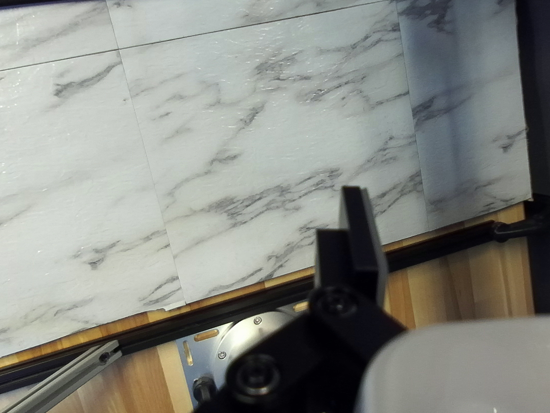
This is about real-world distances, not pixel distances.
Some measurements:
The estimated distance from point 511,12 to point 215,70 is 36.3 centimeters.
In camera coordinates, point 448,305 has a depth of 68.5 centimeters.
Looking through the camera, point 544,9 is about 61.7 centimeters away.
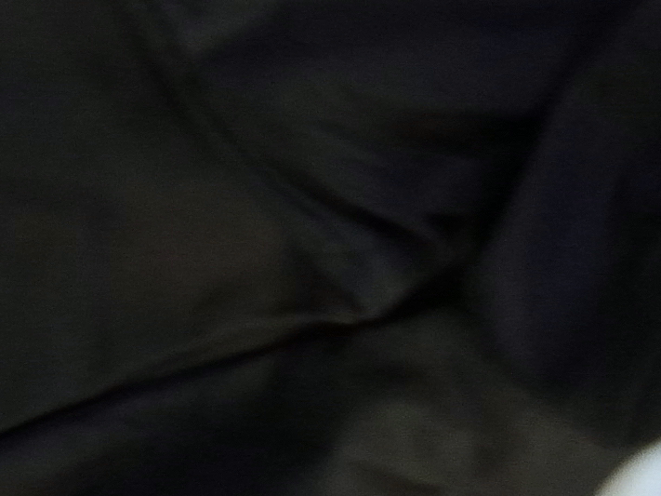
The estimated distance from point 127,146 to the wrinkled cloth at 292,142 is 4.3 centimeters.
In camera coordinates, the wrinkled cloth at 292,142 has a depth of 21.1 centimeters.
Looking through the camera, point 496,339 is about 21.1 centimeters away.
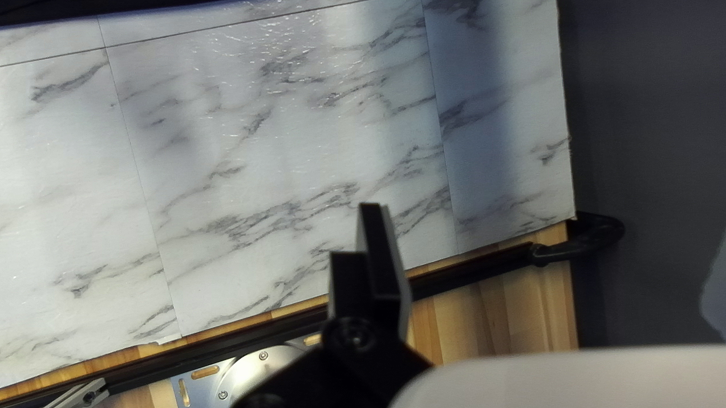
The estimated distance from point 96,72 to point 307,23 is 19.7 centimeters.
In camera coordinates, point 5,329 has a depth of 50.3 centimeters.
Looking through the camera, point 281,321 is about 60.1 centimeters away.
